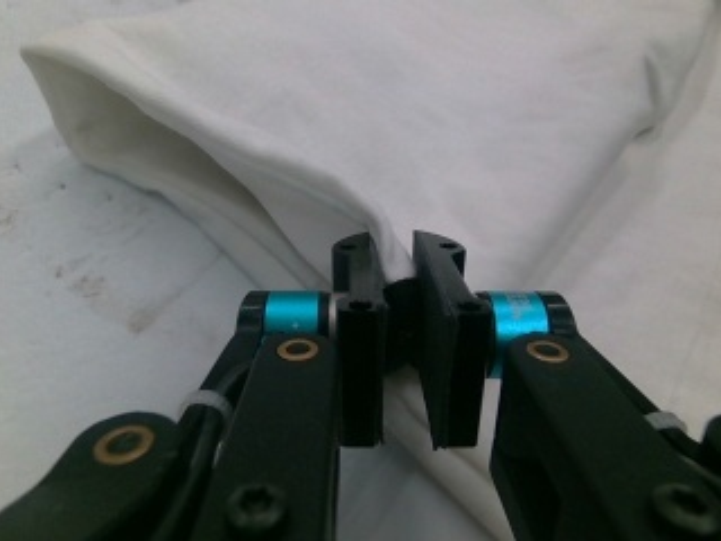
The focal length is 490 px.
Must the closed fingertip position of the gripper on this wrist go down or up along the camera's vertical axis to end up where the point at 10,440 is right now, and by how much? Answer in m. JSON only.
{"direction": "down", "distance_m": 0.028}

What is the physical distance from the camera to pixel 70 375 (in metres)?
0.108

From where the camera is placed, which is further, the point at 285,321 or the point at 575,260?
the point at 575,260

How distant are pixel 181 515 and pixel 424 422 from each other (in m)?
0.055

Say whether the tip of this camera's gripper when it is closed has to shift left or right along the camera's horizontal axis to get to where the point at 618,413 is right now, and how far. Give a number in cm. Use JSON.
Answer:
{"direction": "right", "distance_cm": 2.4}

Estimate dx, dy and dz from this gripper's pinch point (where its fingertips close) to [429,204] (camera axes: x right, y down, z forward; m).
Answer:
(0.015, -0.030, 0.050)

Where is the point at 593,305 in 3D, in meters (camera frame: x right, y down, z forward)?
(0.067, 0.010, 0.142)

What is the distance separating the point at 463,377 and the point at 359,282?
2.5 centimetres

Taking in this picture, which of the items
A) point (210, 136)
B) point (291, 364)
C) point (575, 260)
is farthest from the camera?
point (575, 260)

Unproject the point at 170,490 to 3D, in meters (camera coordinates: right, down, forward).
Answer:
(-0.021, 0.024, 0.054)

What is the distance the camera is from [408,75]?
20.8 cm

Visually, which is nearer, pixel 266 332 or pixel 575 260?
pixel 266 332

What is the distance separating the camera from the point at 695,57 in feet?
0.802

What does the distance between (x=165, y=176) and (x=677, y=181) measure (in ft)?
0.584

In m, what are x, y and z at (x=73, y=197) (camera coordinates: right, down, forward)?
(-0.083, -0.021, 0.138)

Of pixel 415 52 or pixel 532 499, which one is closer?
pixel 532 499

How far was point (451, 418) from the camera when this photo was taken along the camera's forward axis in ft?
0.284

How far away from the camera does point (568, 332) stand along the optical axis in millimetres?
84

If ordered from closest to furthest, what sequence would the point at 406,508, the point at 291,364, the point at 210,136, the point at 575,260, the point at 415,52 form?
the point at 291,364 < the point at 406,508 < the point at 210,136 < the point at 575,260 < the point at 415,52

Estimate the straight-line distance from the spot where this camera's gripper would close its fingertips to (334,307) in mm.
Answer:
30

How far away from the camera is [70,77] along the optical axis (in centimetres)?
13.7

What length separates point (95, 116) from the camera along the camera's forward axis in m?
0.142

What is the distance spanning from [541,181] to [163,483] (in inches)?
6.08

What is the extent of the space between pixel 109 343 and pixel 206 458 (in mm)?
68

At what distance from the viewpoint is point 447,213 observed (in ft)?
0.534

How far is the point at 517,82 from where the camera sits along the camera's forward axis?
214mm

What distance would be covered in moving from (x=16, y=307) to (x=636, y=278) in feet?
0.561
